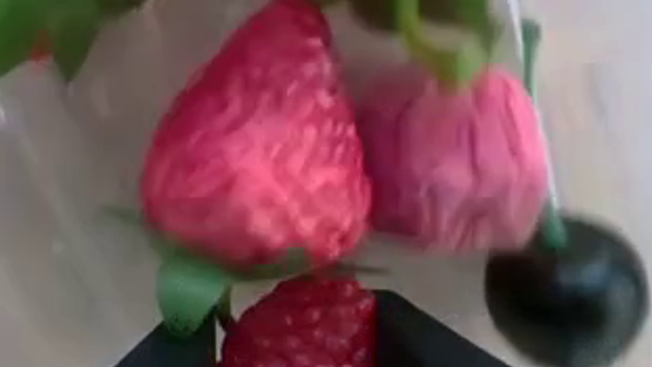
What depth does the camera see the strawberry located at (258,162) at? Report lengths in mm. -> That's 84 millimetres.
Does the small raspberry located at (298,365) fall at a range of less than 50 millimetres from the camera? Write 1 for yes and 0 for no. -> 0
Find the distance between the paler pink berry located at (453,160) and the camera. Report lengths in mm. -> About 91 millimetres.
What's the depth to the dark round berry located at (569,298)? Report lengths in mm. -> It's roughly 111 millimetres from the lens.
